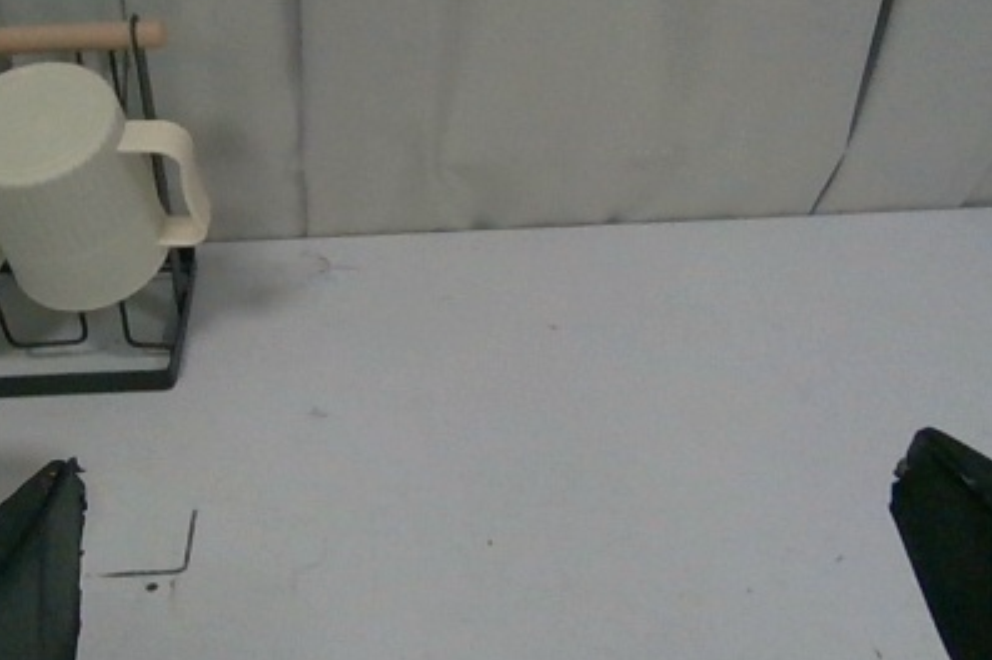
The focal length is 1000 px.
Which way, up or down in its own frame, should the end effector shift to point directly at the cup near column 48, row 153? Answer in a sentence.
In the gripper frame, pointing straight at the cup near column 48, row 153 requires the gripper to move down.
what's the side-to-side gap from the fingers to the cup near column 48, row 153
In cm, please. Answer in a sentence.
The left/right gap between the gripper fingers and the cup near column 48, row 153 measures 14.5 cm left.
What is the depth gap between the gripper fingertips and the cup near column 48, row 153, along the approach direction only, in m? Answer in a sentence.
Along the gripper's pointing direction, the cup near column 48, row 153 lies ahead of the fingertips by 0.308 m.
